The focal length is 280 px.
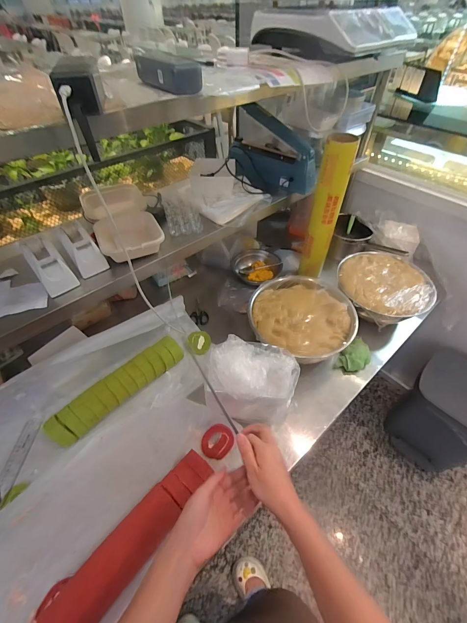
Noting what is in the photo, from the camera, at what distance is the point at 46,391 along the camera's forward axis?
72.6cm

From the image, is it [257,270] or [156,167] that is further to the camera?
[156,167]

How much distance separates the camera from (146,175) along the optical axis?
1.250 m

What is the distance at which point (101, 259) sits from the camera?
62.4cm

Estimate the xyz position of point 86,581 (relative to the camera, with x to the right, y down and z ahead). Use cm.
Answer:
(-25.4, 46.5, 48.6)

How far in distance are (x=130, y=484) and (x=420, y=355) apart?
1.582 m

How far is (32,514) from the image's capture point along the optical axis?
0.566m

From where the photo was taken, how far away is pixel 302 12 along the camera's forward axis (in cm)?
70.0

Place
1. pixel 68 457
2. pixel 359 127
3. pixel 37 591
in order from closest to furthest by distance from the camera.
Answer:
pixel 37 591 → pixel 68 457 → pixel 359 127

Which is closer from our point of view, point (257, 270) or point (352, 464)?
point (257, 270)

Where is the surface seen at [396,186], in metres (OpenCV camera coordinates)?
(0.658, -0.507, 1.140)

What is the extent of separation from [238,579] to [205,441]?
0.824 m

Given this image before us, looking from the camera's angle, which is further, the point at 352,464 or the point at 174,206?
the point at 352,464

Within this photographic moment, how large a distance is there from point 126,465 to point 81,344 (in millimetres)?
310

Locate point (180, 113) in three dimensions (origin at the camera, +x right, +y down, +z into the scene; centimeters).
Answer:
(-36.6, -137.5, 195.3)

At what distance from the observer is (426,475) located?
135.6 centimetres

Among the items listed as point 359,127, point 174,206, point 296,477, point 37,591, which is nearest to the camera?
point 37,591

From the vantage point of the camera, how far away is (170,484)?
0.567 meters

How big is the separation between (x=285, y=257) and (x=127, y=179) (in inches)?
29.70

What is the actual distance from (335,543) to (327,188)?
1406mm

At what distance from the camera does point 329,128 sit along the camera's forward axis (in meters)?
0.908

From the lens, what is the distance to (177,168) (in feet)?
4.766

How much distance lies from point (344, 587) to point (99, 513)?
500 mm
